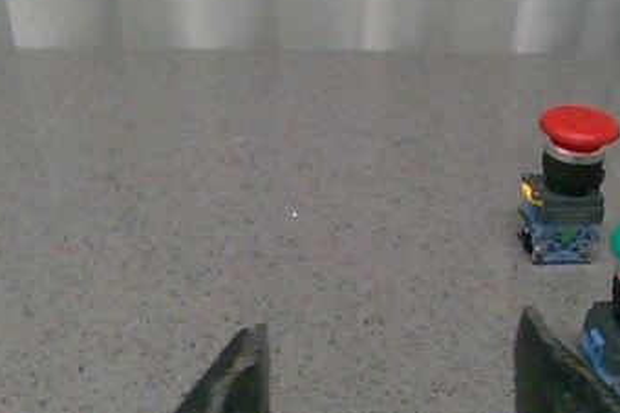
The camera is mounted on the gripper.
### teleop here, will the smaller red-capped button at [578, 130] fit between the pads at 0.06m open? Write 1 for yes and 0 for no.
1

